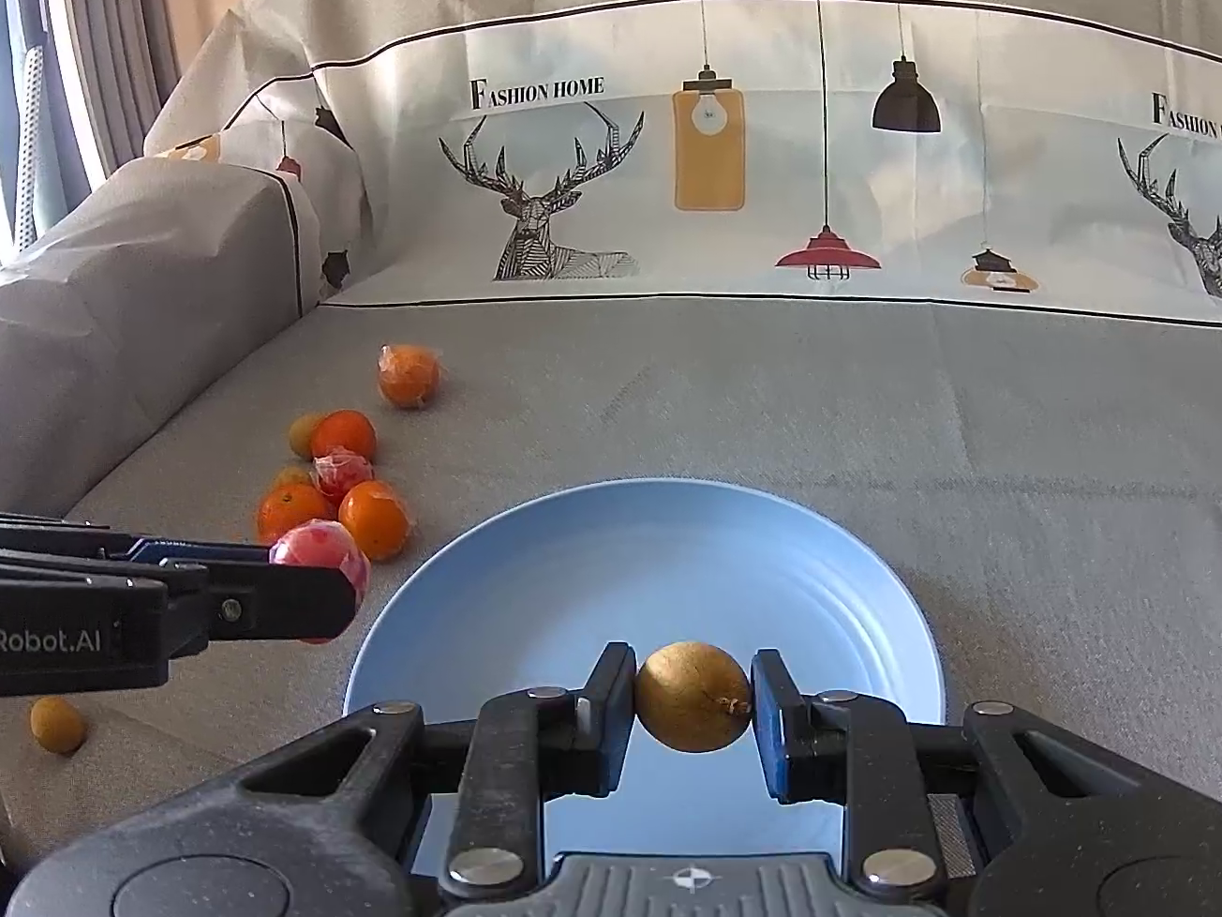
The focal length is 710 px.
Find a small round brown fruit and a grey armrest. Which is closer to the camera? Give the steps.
Small round brown fruit: at (692, 695), depth ≈ 12.6 cm
Grey armrest: at (120, 282), depth ≈ 32.3 cm
Compare the depths: 12.6 < 32.3
Closer: small round brown fruit
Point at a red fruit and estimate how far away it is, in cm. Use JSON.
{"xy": [320, 549], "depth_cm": 16.6}
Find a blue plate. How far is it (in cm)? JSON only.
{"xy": [532, 583], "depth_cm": 27.4}
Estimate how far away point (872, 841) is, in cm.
6.2
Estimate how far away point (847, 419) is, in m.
0.36
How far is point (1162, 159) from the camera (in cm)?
46.1
